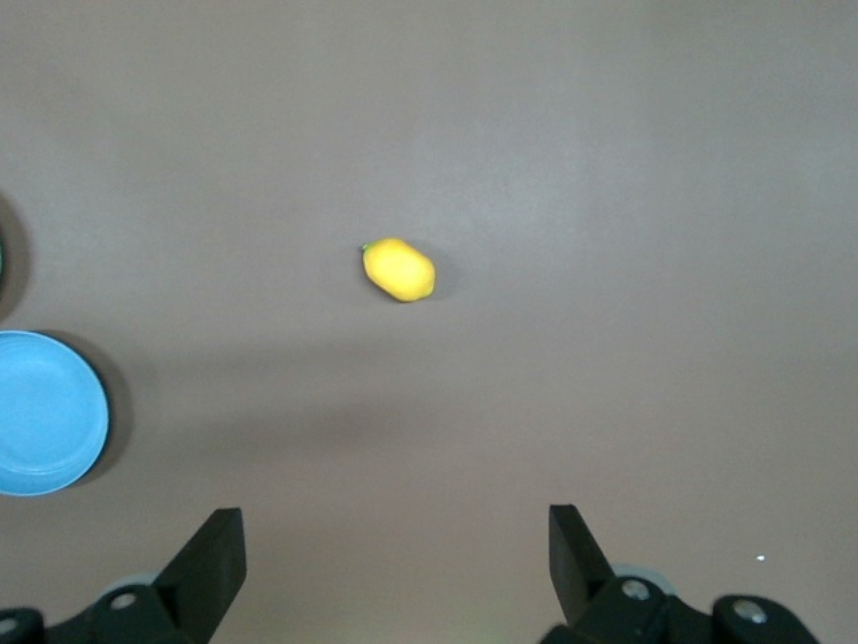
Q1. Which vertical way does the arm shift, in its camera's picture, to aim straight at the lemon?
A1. up

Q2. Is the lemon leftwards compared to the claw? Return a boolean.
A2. True

